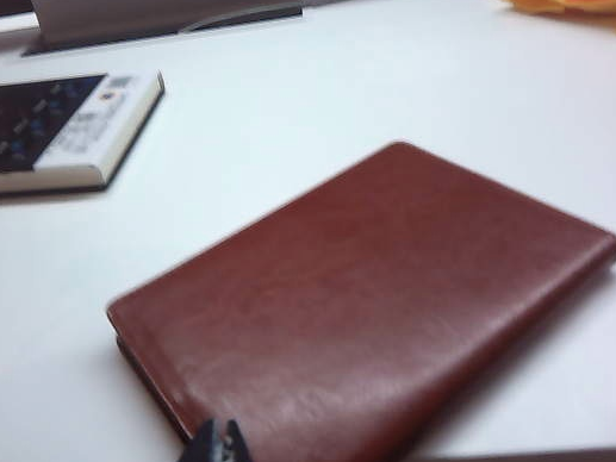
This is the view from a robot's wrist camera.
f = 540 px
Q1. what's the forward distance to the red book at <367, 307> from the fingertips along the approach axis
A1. About 12.8 centimetres

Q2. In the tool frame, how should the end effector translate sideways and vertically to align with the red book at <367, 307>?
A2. 5.3 centimetres right; 8.7 centimetres down

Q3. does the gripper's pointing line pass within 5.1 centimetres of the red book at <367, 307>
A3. No

